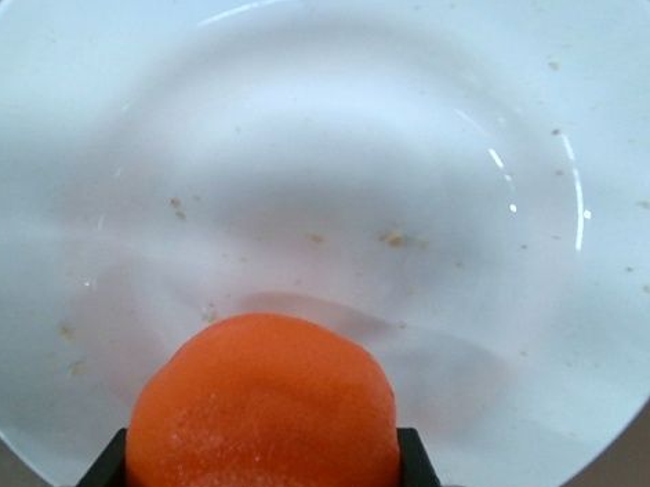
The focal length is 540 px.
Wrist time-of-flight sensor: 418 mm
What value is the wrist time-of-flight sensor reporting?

The wrist time-of-flight sensor reports 418 mm.

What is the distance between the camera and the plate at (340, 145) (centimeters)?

15.6cm

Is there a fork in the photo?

No, there isn't.

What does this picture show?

A rounded orange object at the bottom edge, with dark pieces on either side of it, in front of a shiny white dish scattered with small brown crumbs.

